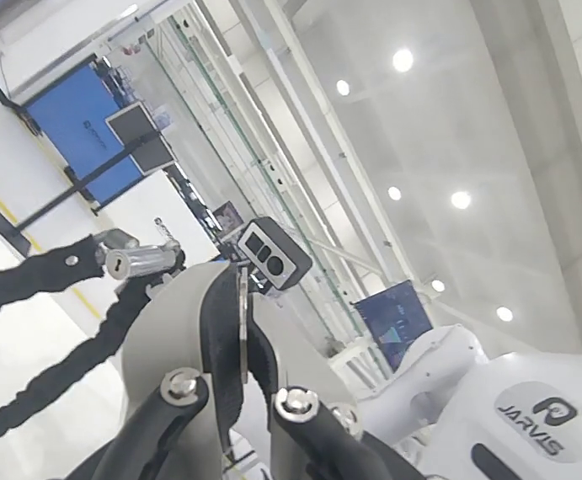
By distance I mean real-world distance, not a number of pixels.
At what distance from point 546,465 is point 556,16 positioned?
3968mm

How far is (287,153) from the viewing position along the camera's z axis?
7.195 m

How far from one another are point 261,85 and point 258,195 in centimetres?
184.6

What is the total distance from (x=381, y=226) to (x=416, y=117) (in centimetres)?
165.1

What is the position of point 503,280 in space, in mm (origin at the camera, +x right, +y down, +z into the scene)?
(2685, 512, 5362)

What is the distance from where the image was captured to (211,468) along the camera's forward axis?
0.294ft

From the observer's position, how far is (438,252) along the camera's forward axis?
6.117m

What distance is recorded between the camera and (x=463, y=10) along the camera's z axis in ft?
13.881

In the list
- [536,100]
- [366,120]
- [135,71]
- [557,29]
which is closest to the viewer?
[557,29]

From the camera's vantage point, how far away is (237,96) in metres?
7.144

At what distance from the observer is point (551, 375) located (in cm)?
42.2

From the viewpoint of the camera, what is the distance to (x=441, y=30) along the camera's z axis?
4.510m

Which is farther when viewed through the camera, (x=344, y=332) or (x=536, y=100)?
(x=344, y=332)

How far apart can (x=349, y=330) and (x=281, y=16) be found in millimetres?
4772

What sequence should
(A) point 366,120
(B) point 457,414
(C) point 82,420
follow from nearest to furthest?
1. (B) point 457,414
2. (C) point 82,420
3. (A) point 366,120

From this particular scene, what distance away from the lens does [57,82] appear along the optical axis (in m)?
3.945

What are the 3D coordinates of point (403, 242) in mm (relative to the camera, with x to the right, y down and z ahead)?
(1727, 45, 6520)

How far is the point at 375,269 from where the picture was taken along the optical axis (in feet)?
21.713

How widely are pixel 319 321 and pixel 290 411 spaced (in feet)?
23.021

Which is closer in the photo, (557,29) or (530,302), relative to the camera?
(557,29)

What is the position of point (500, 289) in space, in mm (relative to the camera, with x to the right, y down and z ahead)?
(2723, 645, 5485)

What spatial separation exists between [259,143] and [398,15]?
3.023 metres

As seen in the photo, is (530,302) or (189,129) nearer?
(530,302)
